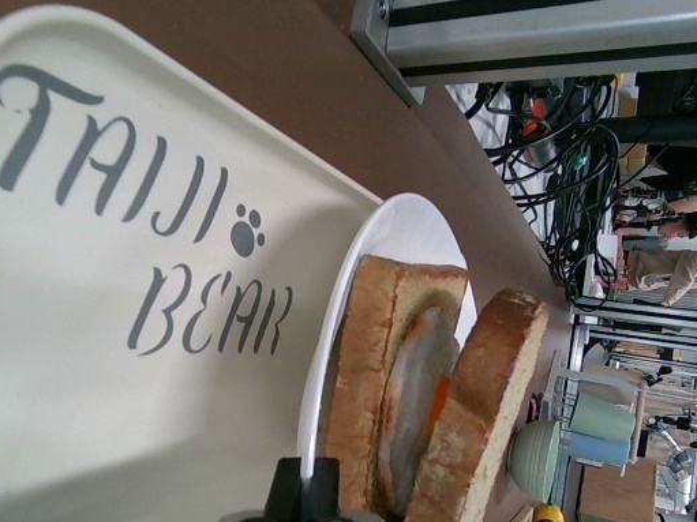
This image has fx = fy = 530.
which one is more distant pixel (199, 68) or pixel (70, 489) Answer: It would be pixel (199, 68).
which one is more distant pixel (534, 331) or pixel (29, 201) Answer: It would be pixel (534, 331).
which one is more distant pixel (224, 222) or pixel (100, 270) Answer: It would be pixel (224, 222).
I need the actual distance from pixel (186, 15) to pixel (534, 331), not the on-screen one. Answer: They're about 160mm apart.
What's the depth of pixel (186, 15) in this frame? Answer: Approximately 169mm.
